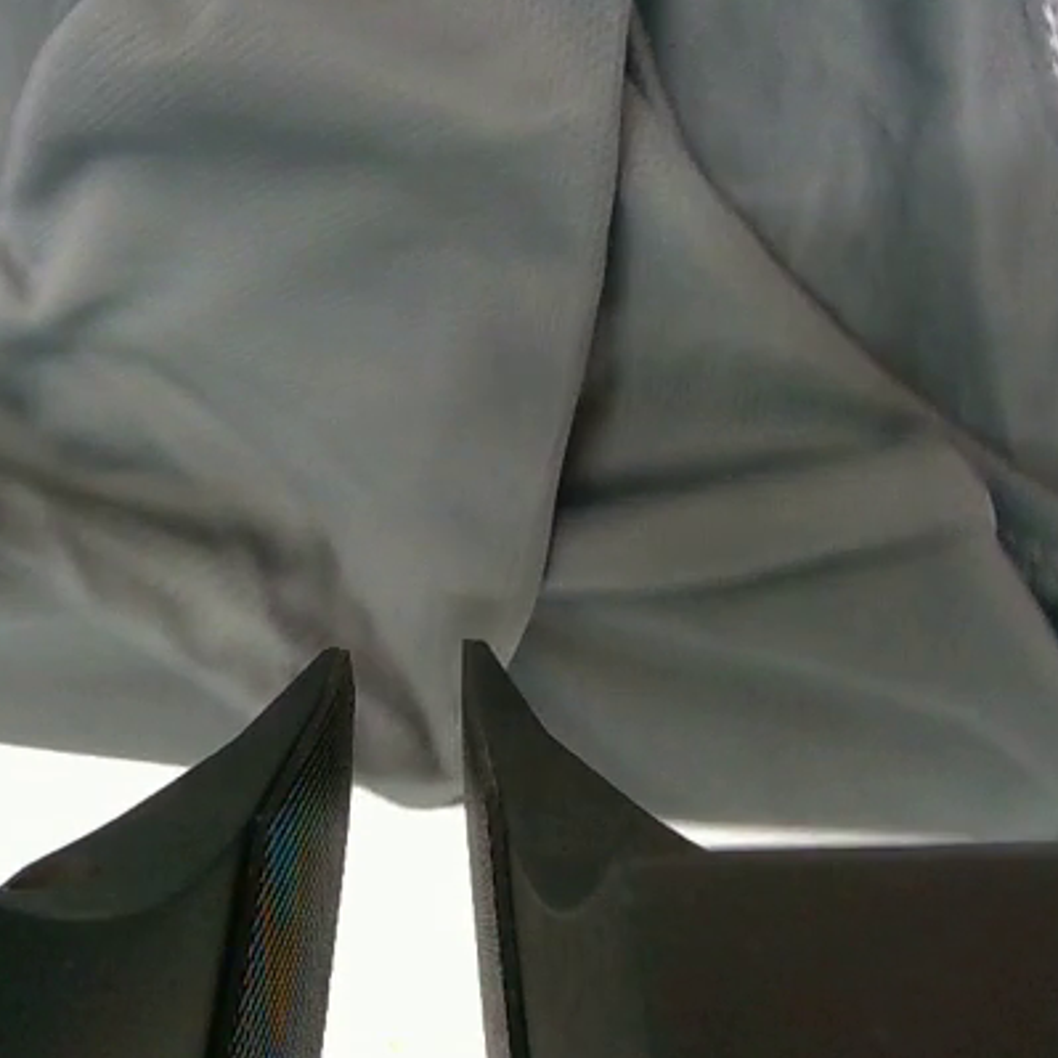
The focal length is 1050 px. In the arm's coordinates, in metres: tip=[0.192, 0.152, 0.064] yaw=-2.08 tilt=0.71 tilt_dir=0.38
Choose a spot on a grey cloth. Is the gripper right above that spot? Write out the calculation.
Grey cloth: at (396, 271)
Going straight down, the gripper lands at: (516, 577)
Error right in the picture: about -0.024 m
Error up in the picture: about 0.047 m
Picture right, in the arm's axes = (cos(yaw), sin(yaw)) = (cos(-2.08), sin(-2.08)) = (-0.487, -0.873)
Picture up, in the arm's axes = (-sin(yaw), cos(yaw)) = (0.873, -0.487)
Move = error right * picture right + error up * picture up = -0.024 * (-0.487, -0.873) + 0.047 * (0.873, -0.487) = (0.053, -0.002) m
Goal = tip + move = (0.192, 0.152) + (0.053, -0.002) = (0.245, 0.150) m
Length of the move = sqrt(0.053^2 + (-0.002)^2) = 0.053 m
Lined up (within 0.02 m)? 0.053 >= 0.02, so no
